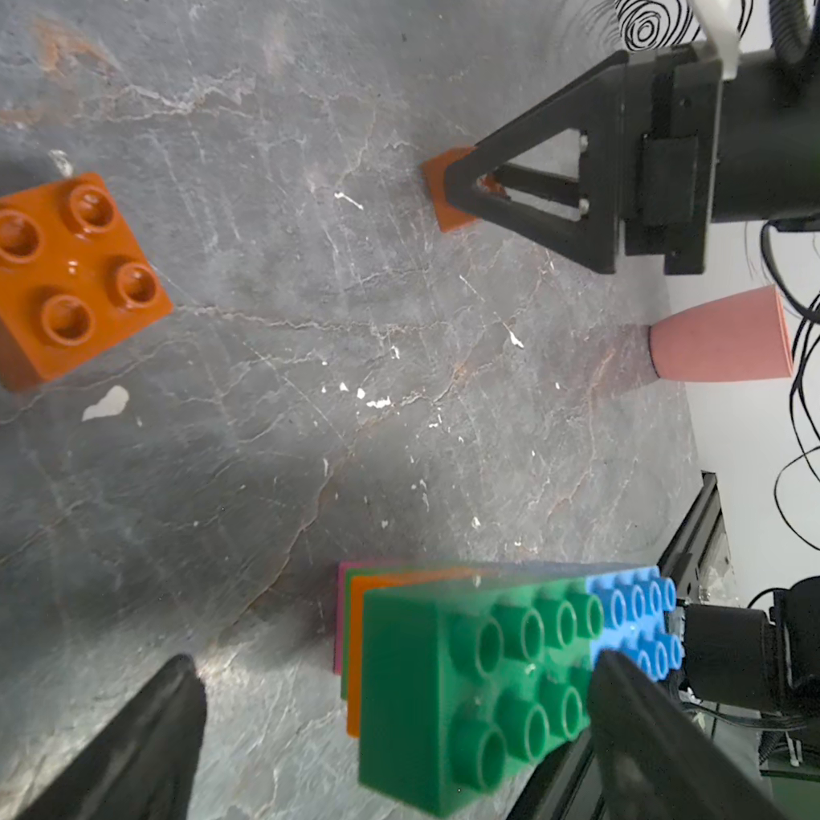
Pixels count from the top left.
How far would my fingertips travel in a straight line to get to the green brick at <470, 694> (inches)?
around 0.6 in
